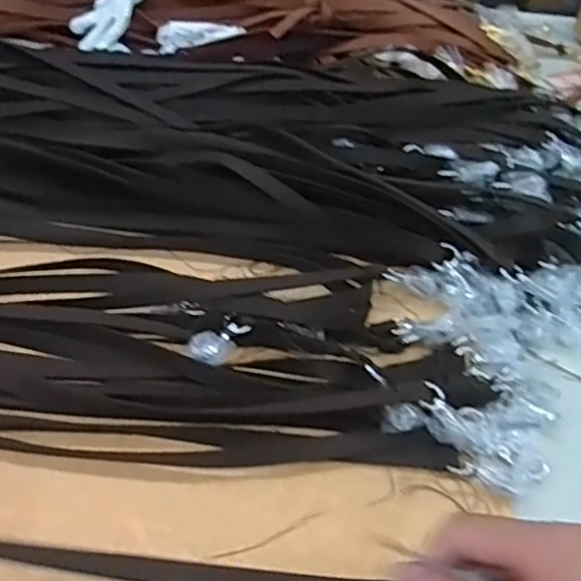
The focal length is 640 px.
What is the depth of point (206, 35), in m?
0.803
